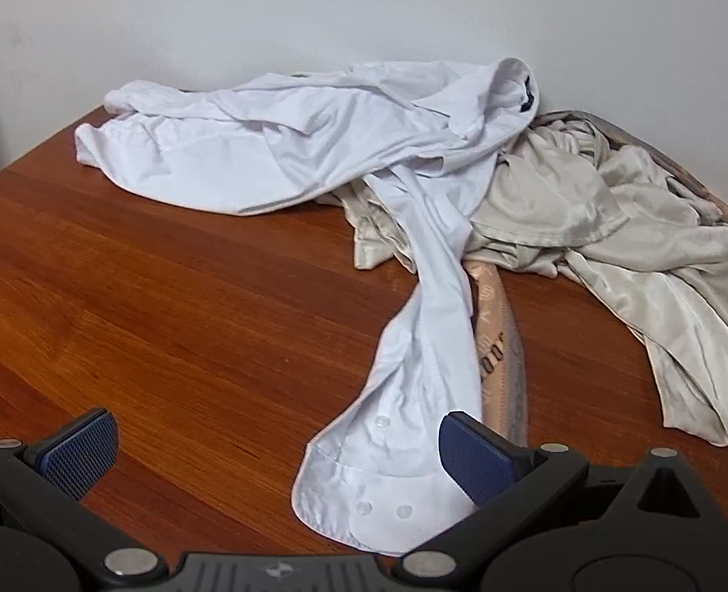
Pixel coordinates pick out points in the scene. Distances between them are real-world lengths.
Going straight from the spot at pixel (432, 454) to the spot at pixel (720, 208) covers 0.564m.
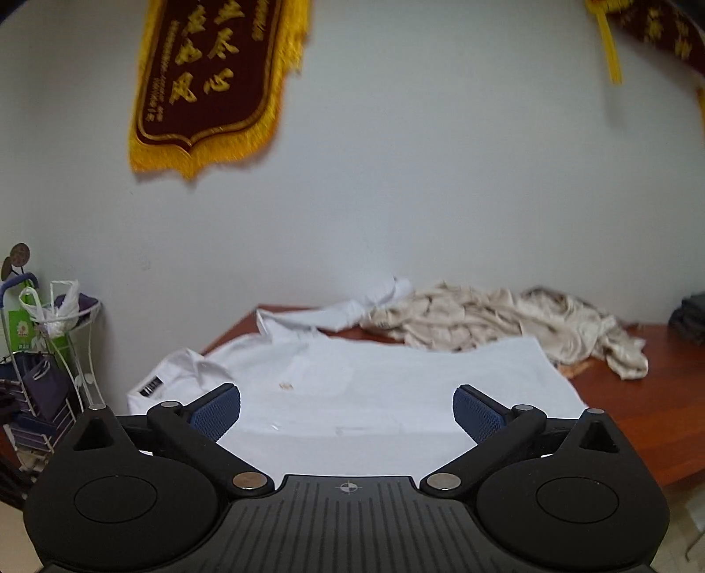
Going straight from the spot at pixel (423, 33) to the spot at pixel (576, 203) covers 0.463m.
